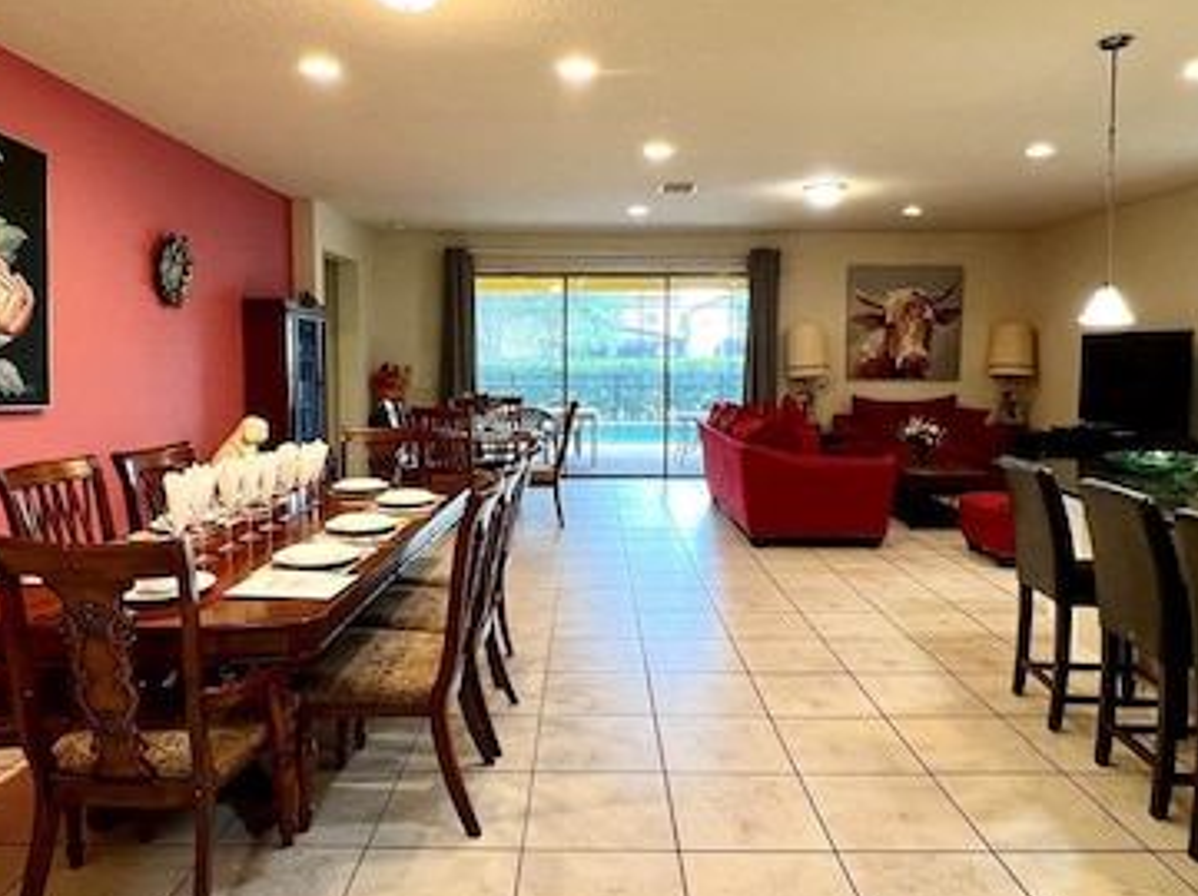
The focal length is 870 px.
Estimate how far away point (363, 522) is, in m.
2.740
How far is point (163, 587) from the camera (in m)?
2.058
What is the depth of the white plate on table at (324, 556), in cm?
233.0
